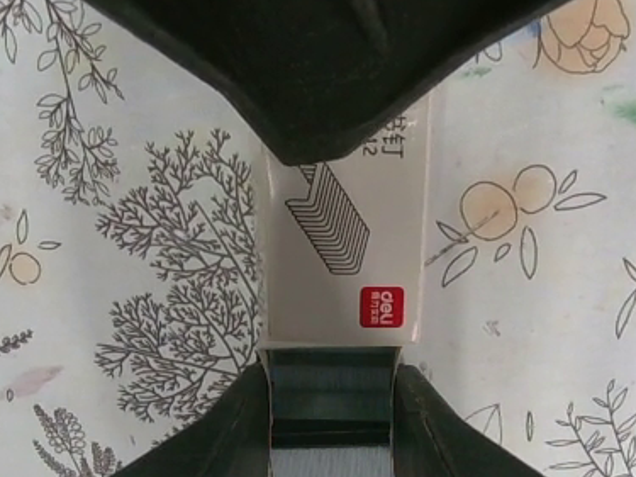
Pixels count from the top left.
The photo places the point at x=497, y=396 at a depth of 0.148 meters.
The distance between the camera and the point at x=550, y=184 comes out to 0.135 meters.
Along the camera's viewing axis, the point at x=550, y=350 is 0.144 meters out.
